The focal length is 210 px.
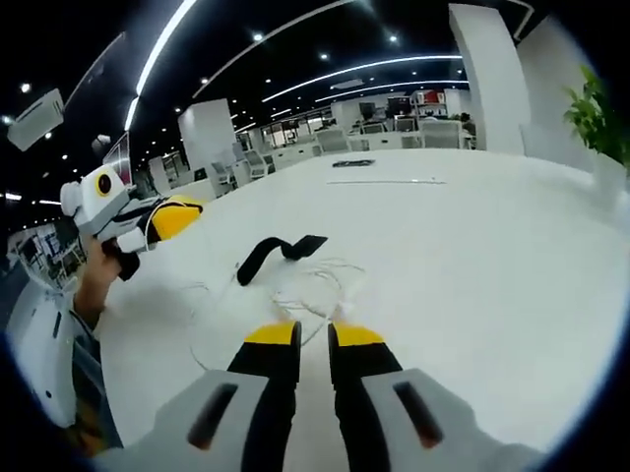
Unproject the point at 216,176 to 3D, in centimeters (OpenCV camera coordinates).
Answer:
(-228.2, -134.0, 429.7)

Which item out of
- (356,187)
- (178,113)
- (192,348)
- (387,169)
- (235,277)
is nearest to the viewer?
(192,348)

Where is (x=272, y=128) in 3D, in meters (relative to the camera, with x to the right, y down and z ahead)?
(-1.224, -3.058, 5.346)

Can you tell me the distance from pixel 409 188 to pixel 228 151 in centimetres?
488.1

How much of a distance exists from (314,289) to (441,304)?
4.67 inches

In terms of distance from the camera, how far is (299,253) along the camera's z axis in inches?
9.83

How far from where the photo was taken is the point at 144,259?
36.4 centimetres

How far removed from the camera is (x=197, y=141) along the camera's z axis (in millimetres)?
3932

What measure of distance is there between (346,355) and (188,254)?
1.155 feet

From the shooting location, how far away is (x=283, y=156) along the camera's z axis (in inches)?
123.58

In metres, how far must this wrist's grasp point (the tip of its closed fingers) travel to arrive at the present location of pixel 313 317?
0.041

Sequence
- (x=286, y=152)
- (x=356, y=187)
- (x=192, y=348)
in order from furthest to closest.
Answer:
1. (x=286, y=152)
2. (x=356, y=187)
3. (x=192, y=348)

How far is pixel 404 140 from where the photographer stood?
2.161 m

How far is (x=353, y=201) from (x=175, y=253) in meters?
0.375

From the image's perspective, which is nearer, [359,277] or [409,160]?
[359,277]

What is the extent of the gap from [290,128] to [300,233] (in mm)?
5859

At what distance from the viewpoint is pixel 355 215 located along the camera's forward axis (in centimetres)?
33.8

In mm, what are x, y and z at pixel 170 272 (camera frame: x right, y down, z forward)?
(-236, 63, 277)

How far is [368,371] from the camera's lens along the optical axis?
0.065m

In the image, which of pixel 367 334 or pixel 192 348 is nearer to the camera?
pixel 367 334

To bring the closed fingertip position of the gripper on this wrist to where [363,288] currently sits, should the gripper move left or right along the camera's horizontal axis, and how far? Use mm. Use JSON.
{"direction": "right", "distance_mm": 34}

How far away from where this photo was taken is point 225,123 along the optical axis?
4318 mm

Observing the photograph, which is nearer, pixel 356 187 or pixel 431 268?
pixel 431 268

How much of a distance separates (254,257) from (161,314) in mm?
141

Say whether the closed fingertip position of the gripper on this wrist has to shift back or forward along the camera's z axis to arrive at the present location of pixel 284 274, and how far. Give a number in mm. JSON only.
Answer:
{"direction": "forward", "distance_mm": 99}

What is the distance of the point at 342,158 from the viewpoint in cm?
91.6

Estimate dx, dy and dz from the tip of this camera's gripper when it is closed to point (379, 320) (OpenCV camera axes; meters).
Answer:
(0.039, 0.012, 0.019)
